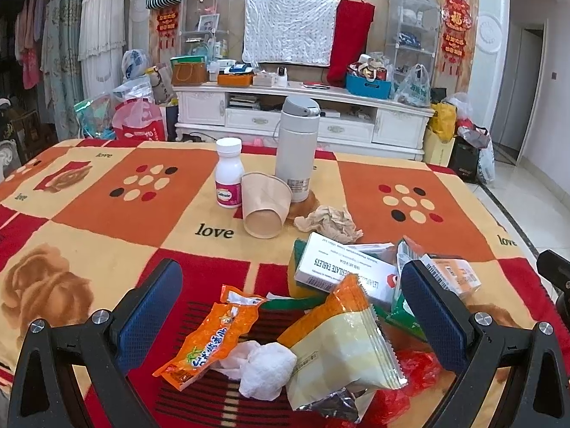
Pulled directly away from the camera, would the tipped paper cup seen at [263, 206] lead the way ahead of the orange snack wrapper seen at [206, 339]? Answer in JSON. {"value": "yes"}
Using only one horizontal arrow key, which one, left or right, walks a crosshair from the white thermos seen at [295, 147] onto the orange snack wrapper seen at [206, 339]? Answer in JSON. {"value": "left"}
